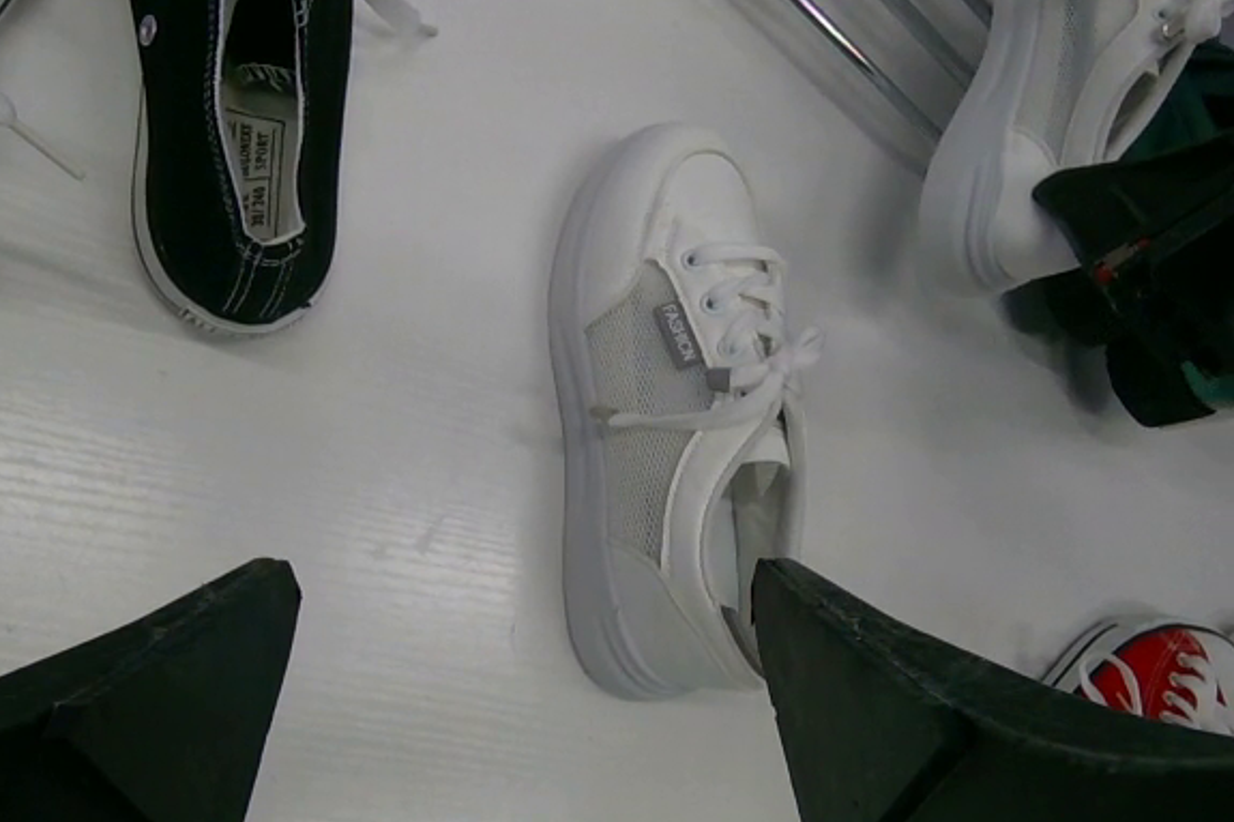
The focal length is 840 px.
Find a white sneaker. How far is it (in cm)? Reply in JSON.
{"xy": [674, 361], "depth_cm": 31.2}
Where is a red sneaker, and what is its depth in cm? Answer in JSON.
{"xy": [1166, 672], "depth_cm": 47.7}
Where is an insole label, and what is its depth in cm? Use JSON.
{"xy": [256, 136], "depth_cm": 25.5}
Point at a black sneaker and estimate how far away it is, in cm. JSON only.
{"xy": [241, 35], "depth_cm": 26.2}
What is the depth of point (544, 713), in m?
0.331
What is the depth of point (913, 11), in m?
0.463
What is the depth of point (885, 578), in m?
0.433
